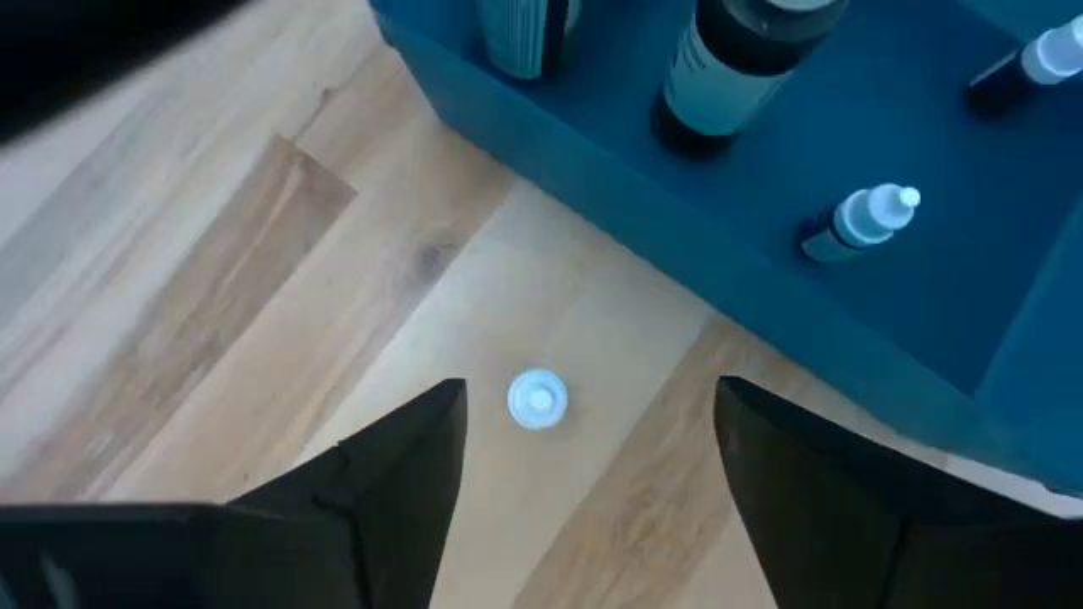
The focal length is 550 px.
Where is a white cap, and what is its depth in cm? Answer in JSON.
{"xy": [535, 391], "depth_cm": 16.0}
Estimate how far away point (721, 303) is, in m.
0.193
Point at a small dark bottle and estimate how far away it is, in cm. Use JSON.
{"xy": [1043, 65], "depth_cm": 19.0}
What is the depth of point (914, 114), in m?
0.221
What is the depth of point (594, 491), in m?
0.195
